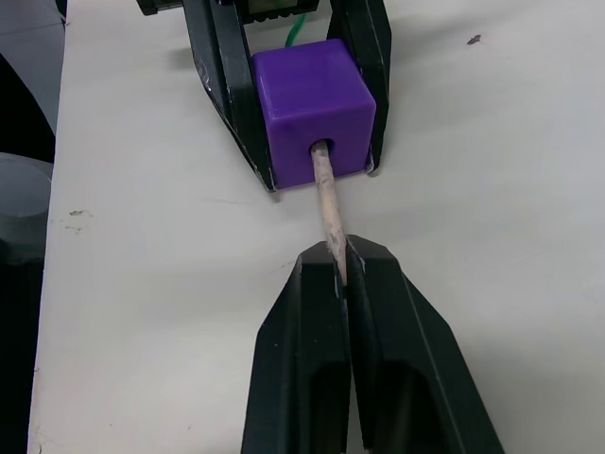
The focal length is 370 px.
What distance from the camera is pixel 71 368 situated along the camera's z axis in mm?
93

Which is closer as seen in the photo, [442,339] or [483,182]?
[442,339]

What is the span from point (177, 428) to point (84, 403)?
0.96 inches

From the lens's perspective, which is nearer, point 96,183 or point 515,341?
point 515,341

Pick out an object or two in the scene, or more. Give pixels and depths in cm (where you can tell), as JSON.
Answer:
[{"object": "lace", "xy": [327, 205]}, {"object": "purple block", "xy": [313, 88], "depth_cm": 10.0}]

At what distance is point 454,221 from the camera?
0.105 meters

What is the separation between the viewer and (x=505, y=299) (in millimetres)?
95

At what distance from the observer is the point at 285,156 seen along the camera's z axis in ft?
0.336

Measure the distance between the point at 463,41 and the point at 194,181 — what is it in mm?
115

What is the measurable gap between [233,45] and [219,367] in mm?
86

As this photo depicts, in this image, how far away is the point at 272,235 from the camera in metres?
0.107

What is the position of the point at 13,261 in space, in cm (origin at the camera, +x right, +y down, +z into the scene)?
(-21.2, 2.7, 26.7)

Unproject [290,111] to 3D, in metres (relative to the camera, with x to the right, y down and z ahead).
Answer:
(-0.003, -0.029, 0.096)

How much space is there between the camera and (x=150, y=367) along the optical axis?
9.2cm

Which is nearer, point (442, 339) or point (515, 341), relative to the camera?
point (442, 339)

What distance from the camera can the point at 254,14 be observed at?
0.434 ft

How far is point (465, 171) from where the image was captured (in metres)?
0.112

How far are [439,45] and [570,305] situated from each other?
103 mm
